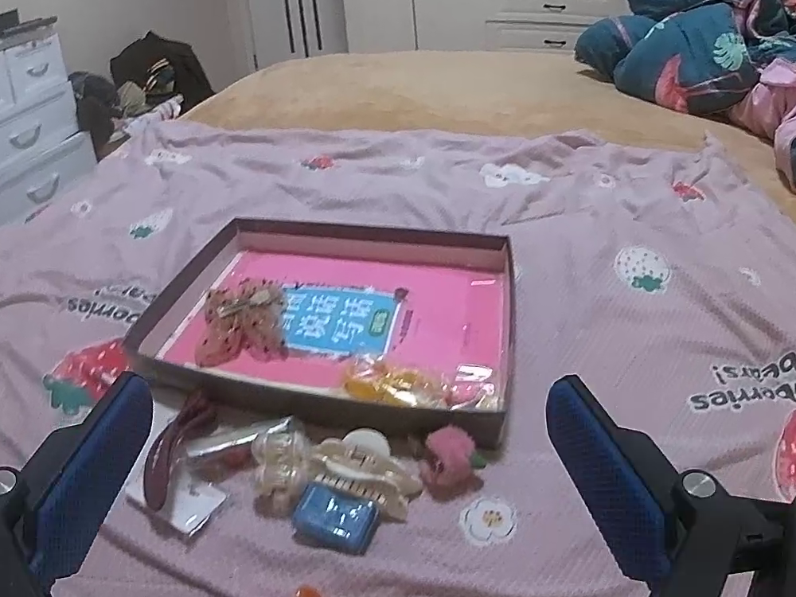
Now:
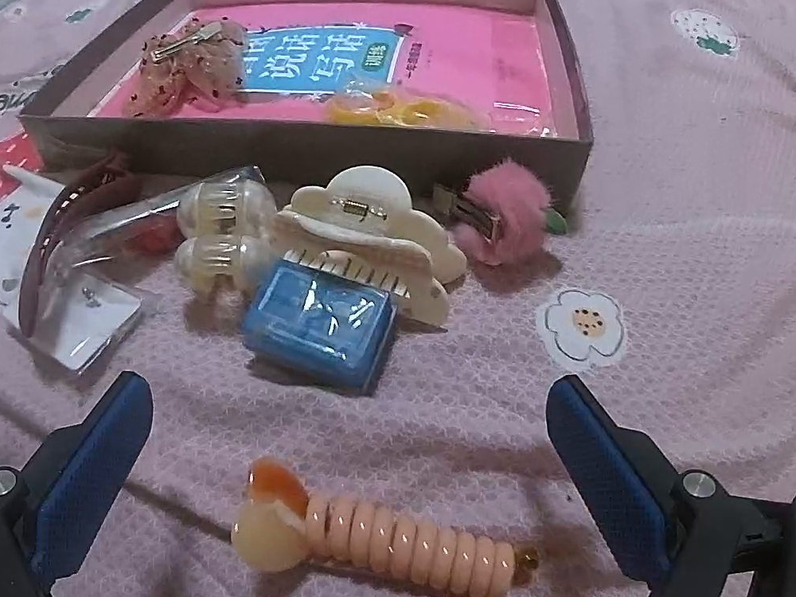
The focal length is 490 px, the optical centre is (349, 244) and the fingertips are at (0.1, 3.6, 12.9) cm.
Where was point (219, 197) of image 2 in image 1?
[279, 443]
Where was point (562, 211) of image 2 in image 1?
[488, 448]
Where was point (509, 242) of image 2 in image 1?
[446, 475]
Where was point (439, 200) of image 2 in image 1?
[410, 444]
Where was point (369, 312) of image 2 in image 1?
[363, 512]
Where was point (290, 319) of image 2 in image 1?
[319, 514]
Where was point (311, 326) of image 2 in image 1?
[331, 519]
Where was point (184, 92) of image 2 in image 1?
[242, 342]
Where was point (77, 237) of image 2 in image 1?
[182, 453]
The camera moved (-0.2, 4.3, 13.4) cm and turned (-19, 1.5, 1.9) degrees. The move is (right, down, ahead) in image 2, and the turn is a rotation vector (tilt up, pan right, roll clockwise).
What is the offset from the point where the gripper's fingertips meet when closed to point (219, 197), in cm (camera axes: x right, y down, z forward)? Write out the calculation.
Same point in image 1: (279, 443)
Lens distortion: too large to triangulate
Estimated depth ~ 17.2 cm
Right of the camera = (x - centre x) * depth / focal length = (219 - 349) * 17.2 / 490 = -4.6 cm
Down from the camera = (y - centre y) * depth / focal length = (197 - 244) * 17.2 / 490 = -1.6 cm
Offset = (right, down, depth) - fingertips = (-4.6, -1.6, 17.2) - (0.1, 3.6, 12.9) = (-4.7, -5.2, 4.3) cm
Would the fingertips close on that exact spot? no
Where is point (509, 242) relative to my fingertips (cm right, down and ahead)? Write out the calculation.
Same point in image 1: (446, 475)
Lens distortion: too large to triangulate
Estimated depth ~ 16.4 cm
Right of the camera ~ 5.6 cm
Down from the camera ~ -0.1 cm
Offset = (right, down, depth) - fingertips = (5.6, -0.1, 16.4) - (0.1, 3.6, 12.9) = (5.5, -3.7, 3.5) cm
Would the fingertips close on that exact spot? no
